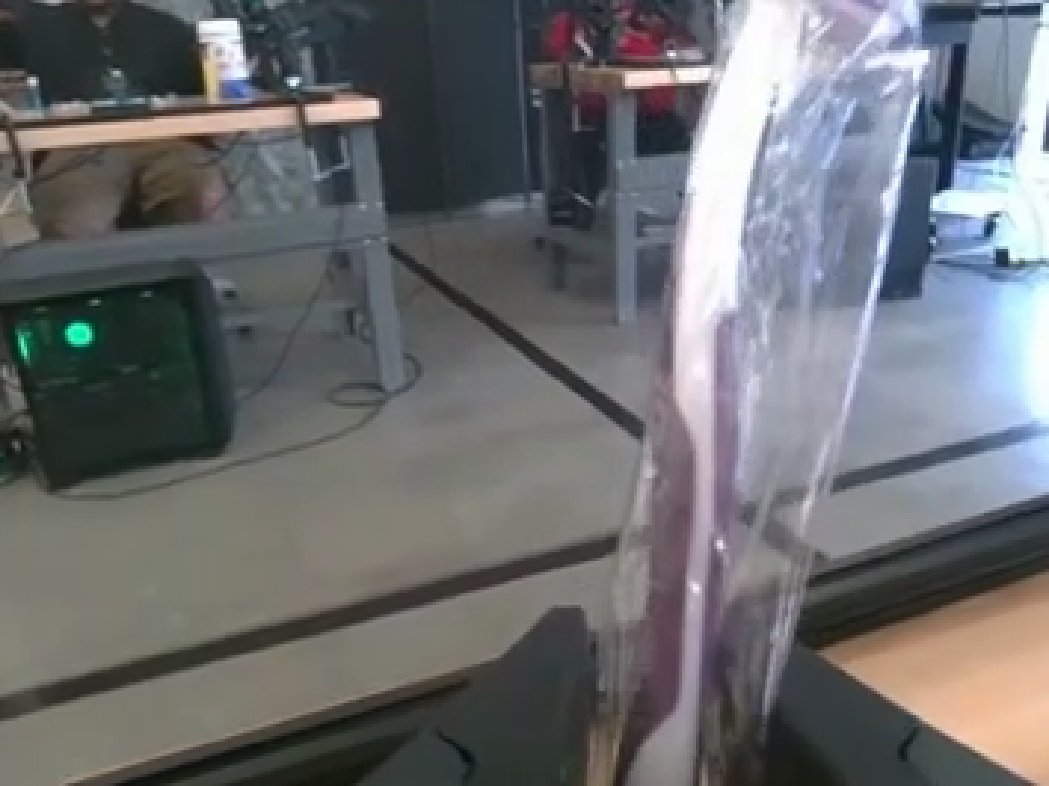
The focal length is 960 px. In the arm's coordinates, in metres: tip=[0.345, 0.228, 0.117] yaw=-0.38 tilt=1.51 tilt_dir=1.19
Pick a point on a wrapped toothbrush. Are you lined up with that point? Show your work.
Wrapped toothbrush: pixel (721, 378)
Spot straight below the gripper: (651, 642)
Gap right in the picture: about 0.004 m
Gap up in the picture: about -0.012 m (as if seen from straight overhead; perspective puts the point's pixel above the landing spot)
Picture right, in the arm's axes = (cos(yaw), sin(yaw)) = (cos(-0.38), sin(-0.38)) = (0.929, -0.371)
Picture up, in the arm's axes = (-sin(yaw), cos(yaw)) = (0.371, 0.929)
Move = gap right * picture right + gap up * picture up = 0.004 * (0.929, -0.371) + (-0.012) * (0.371, 0.929) = (-0.001, -0.013) m
Goal = tip + move = (0.345, 0.228) + (-0.001, -0.013) = (0.344, 0.215) m
Distance to move = sqrt((-0.001)^2 + (-0.013)^2) = 0.013 m
Lined up (within 0.02 m)? 0.013 < 0.02, so yes
